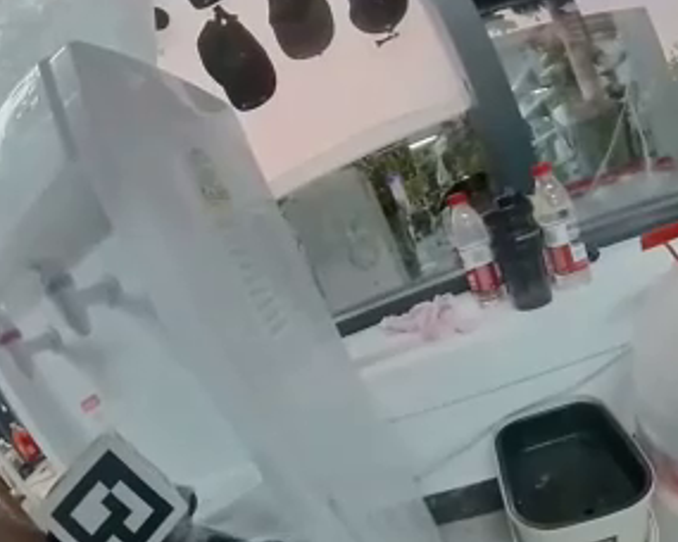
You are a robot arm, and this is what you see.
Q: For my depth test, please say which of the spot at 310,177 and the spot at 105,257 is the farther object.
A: The spot at 310,177
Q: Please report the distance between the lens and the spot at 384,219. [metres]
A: 0.946m
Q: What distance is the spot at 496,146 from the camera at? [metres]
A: 0.712m
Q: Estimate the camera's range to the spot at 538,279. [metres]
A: 0.553m
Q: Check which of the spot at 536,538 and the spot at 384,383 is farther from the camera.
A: The spot at 384,383
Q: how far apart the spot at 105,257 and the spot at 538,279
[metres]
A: 0.587m
